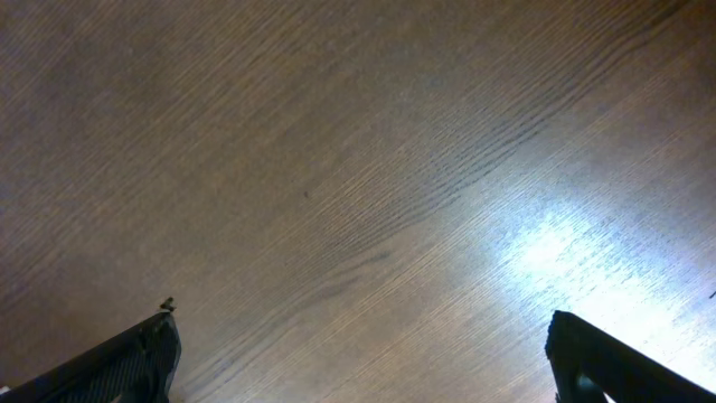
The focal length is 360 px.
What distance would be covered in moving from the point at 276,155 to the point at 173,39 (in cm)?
10.9

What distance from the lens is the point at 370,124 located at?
28.2 centimetres

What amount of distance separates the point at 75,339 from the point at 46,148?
0.163 metres

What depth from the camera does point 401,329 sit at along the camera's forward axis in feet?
1.062

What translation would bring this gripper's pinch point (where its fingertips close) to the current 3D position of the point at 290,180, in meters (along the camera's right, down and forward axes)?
(-0.051, -0.050, 0.193)

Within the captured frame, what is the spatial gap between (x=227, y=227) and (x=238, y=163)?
0.053 meters

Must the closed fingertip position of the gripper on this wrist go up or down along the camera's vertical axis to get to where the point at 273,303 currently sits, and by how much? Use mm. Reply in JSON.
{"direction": "down", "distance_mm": 54}

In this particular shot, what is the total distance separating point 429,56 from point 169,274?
0.271m

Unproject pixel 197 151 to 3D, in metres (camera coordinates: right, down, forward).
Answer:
(-0.121, -0.037, 0.278)

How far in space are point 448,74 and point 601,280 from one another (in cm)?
23.2

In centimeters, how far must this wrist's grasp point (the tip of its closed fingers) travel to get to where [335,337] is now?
24.3

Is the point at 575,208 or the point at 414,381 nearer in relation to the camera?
the point at 575,208

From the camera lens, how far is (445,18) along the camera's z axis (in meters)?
0.268

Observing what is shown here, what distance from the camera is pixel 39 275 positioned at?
29.3 centimetres

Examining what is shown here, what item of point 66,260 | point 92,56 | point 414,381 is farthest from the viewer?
point 414,381

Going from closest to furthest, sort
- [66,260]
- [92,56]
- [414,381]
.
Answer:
[92,56]
[66,260]
[414,381]

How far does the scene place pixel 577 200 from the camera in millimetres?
306

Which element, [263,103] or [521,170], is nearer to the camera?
[263,103]

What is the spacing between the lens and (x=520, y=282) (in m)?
0.320

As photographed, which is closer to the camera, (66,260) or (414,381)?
(66,260)

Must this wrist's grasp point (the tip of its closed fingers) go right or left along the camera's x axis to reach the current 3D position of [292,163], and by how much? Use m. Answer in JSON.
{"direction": "left", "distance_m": 0.049}

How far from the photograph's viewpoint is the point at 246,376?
1.067 ft

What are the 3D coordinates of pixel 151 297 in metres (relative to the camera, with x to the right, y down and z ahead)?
(-0.171, 0.082, 0.303)

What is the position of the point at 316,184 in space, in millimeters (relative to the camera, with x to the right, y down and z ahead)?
(-31, -13, 290)

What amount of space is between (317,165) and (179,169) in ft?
0.350

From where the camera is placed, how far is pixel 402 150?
28.8 cm

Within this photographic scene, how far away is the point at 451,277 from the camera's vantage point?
0.315 metres
